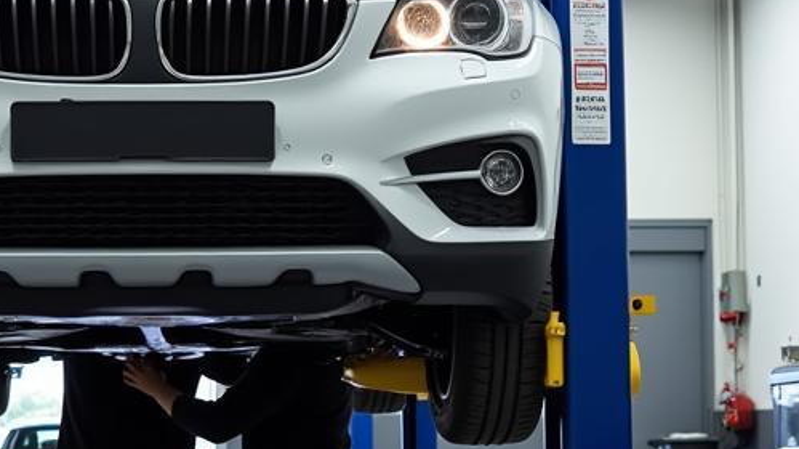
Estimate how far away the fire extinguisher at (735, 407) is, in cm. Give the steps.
Opposite edges: (737, 388), (737, 436)
Real span ≈ 34.9 cm
Span in the image = 436 - 388 = 48 px
Focal length ≈ 1570 px
Depth = focal length * real span / span in the image = 1570 * 34.9 / 48 = 1141.5 cm
